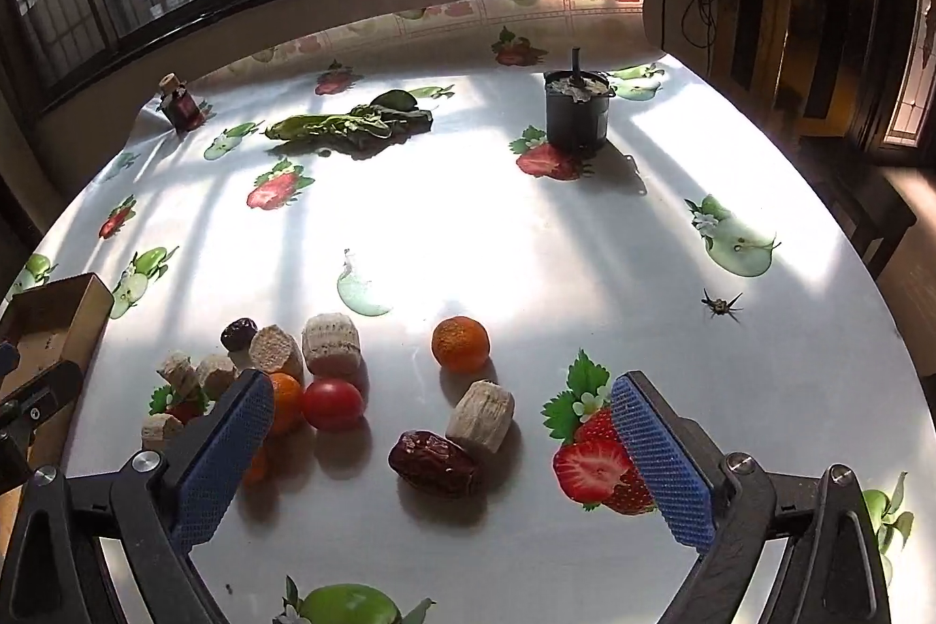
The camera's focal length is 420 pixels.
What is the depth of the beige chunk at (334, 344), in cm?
23.9
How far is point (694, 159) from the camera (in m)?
0.32
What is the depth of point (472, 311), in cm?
25.4
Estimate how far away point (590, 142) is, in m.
0.34
